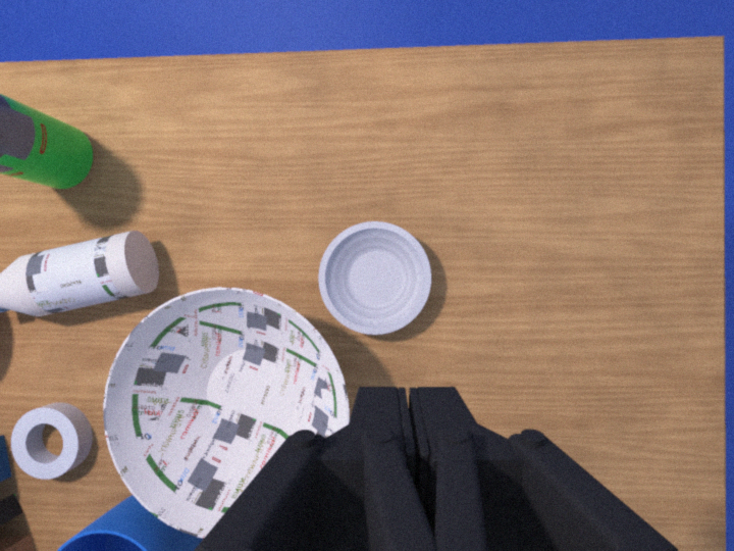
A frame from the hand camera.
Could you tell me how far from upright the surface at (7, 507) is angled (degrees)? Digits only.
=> 0
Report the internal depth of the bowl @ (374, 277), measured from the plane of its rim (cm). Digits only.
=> 1.6
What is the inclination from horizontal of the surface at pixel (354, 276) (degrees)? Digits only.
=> 2
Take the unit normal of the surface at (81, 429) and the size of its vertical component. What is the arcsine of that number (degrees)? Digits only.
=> 1
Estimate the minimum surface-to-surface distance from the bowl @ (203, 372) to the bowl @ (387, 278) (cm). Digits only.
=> 2.9
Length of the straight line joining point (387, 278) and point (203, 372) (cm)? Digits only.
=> 16.5
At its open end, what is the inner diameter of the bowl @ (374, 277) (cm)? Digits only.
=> 7.5
